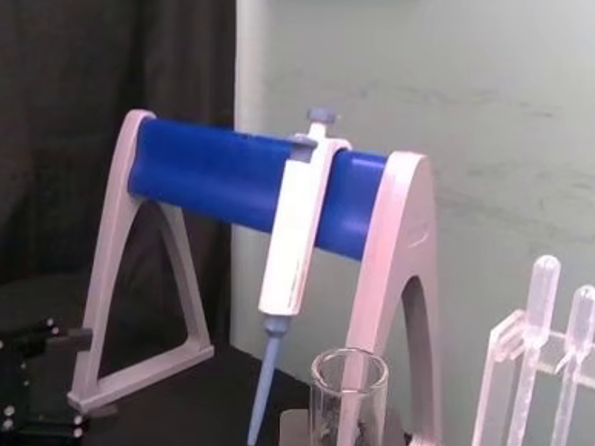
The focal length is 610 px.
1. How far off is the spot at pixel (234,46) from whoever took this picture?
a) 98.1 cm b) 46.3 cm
a) 98.1 cm
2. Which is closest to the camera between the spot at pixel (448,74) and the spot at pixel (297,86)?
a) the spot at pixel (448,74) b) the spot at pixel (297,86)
a) the spot at pixel (448,74)
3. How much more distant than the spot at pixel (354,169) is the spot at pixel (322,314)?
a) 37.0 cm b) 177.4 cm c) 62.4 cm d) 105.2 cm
c) 62.4 cm
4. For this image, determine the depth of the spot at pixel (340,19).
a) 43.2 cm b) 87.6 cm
b) 87.6 cm
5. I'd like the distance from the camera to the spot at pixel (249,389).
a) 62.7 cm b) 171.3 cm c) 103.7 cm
a) 62.7 cm
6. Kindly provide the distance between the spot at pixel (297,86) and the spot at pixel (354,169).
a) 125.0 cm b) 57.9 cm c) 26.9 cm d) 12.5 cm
b) 57.9 cm
